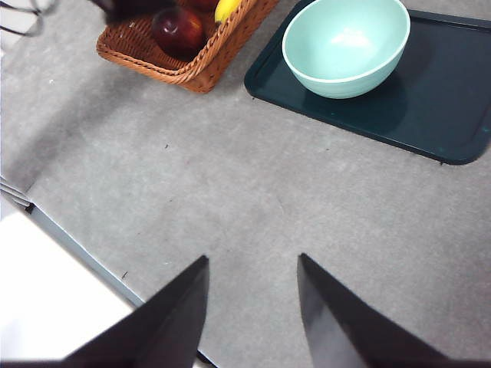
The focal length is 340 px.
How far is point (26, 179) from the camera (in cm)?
48.2
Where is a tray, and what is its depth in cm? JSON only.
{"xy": [430, 110], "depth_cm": 33.1}
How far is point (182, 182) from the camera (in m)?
0.393
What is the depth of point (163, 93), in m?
0.471
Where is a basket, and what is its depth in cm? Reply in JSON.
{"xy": [126, 44], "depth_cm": 48.8}
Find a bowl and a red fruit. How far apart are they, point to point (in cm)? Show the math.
Bowl: at (343, 45), depth: about 38.9 cm
Red fruit: at (178, 32), depth: about 42.3 cm
Difference across the image: about 19.4 cm
Depth difference = 42.3 - 38.9 = 3.4 cm
Straight-line distance = sqrt(difference across the image^2 + depth difference^2) = sqrt(19.4^2 + 3.4^2) = 19.7 cm
